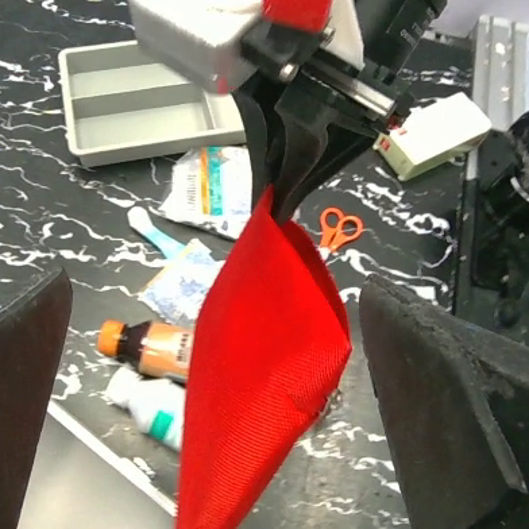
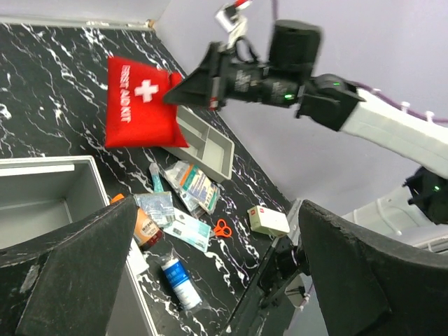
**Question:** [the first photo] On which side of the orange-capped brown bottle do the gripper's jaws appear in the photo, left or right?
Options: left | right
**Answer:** right

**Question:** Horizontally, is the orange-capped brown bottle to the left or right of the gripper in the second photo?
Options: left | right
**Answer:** left

